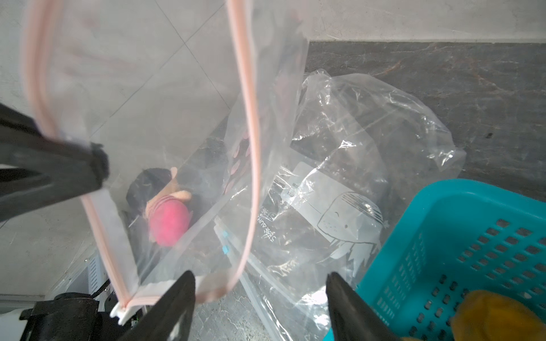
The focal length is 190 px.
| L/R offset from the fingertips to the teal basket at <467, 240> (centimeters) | right 18 |
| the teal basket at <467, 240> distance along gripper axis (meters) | 0.07 |
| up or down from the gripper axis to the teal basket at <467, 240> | down |
